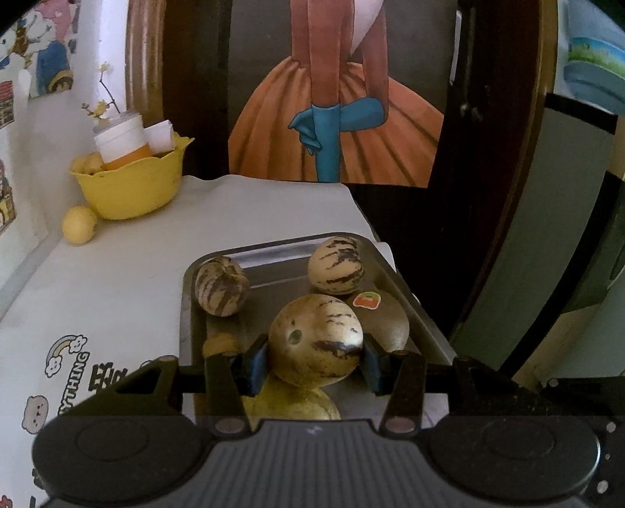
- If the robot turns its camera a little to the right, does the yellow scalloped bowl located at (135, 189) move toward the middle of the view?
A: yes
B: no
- B
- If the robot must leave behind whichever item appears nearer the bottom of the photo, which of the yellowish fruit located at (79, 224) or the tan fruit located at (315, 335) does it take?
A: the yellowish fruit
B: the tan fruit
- A
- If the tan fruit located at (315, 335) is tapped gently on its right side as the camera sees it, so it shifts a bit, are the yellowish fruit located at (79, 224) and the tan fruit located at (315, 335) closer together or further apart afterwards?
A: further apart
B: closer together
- B
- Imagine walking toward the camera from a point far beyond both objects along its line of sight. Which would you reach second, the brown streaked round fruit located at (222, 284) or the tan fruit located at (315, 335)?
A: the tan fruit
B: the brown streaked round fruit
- A
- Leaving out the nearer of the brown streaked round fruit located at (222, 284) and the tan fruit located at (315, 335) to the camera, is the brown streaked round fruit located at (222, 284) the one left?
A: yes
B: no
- A
